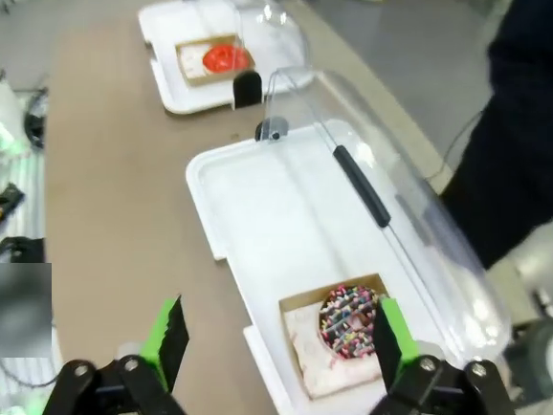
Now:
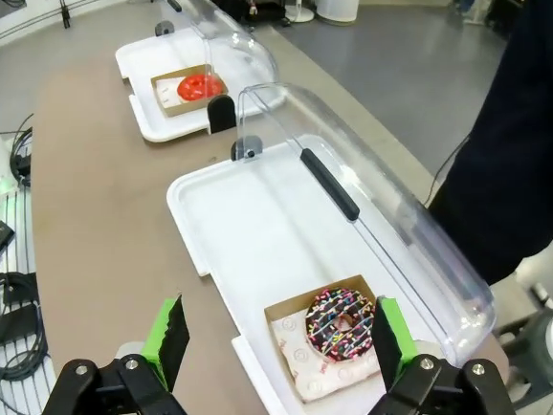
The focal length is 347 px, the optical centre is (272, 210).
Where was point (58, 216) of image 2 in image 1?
[71, 185]
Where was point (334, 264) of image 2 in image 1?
[351, 260]
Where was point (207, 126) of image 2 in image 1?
[231, 101]
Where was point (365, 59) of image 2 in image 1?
[391, 39]
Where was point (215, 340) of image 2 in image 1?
[227, 328]
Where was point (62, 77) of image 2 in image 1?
[82, 38]
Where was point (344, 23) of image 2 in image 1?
[372, 0]
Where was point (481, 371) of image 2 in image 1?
on the gripper
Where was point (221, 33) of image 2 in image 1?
[252, 4]
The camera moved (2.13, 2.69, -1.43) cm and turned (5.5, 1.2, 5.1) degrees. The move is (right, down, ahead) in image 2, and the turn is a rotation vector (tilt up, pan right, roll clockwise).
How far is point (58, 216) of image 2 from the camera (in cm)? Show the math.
Match in image 1: (71, 185)
Lens distortion: too large to triangulate
Estimated depth ≈ 52.9 cm
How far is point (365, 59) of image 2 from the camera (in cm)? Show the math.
Match in image 1: (391, 39)
Lens distortion: too large to triangulate
Estimated depth ≈ 266.0 cm
